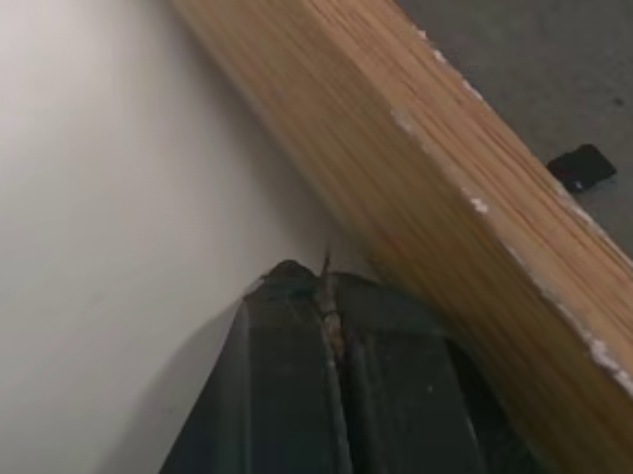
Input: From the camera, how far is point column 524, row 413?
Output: Approx. 8.2 cm
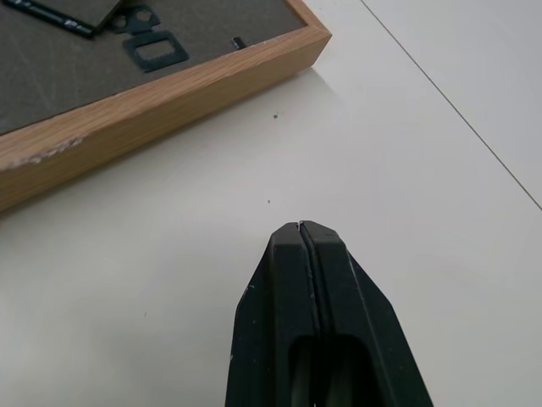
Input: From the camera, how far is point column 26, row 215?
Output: Approx. 10.6 cm
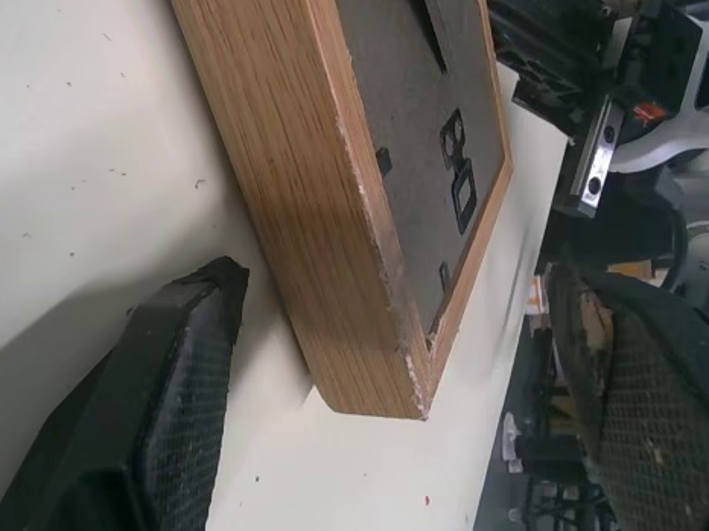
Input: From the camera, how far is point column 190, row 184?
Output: Approx. 9.7 cm
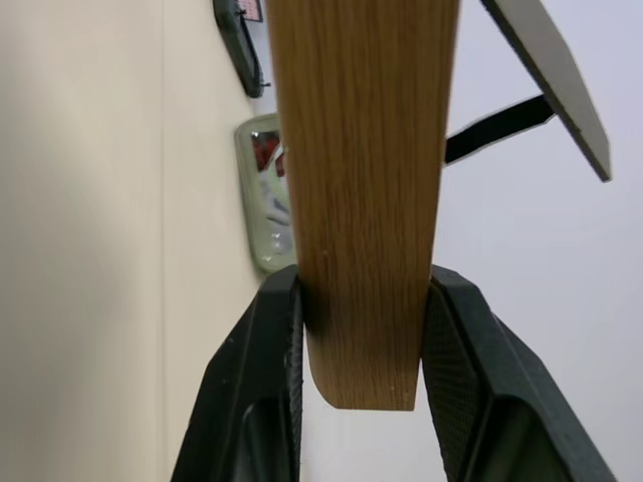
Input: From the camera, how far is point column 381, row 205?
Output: Approx. 7.4 cm
